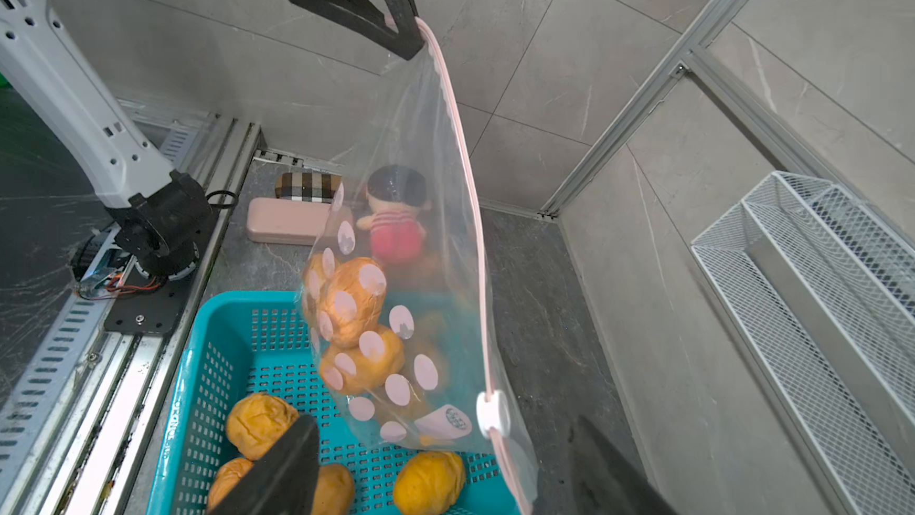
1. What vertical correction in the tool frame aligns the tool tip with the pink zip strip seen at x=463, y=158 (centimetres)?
Up 4.5 centimetres.
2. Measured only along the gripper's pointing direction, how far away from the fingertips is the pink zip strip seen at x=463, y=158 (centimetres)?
8.8 centimetres.
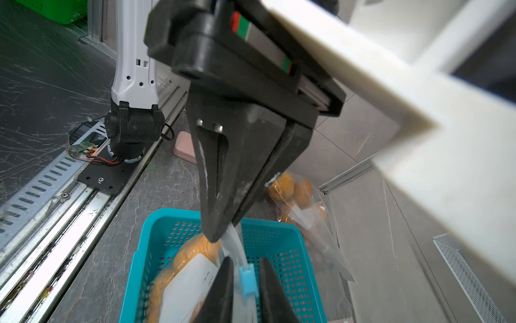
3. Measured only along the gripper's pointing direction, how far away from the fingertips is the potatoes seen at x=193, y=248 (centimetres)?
9.1 centimetres.
